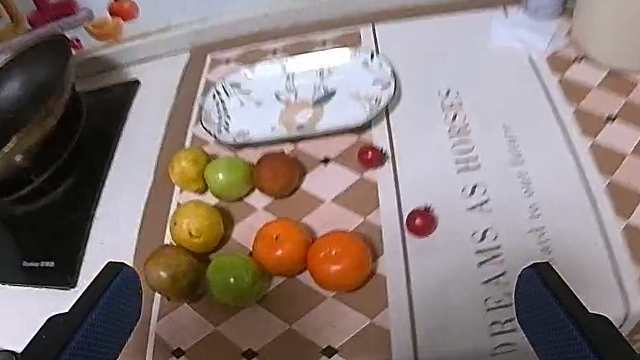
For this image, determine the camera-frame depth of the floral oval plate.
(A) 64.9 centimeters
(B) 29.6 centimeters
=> A
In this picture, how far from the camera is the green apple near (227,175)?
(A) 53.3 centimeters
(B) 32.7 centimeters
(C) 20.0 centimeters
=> A
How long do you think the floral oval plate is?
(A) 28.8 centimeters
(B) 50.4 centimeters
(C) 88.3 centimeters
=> A
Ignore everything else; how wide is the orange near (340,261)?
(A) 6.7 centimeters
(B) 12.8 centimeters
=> A
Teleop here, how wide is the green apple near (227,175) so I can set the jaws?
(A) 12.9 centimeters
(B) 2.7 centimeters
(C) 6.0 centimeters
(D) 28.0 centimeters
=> C
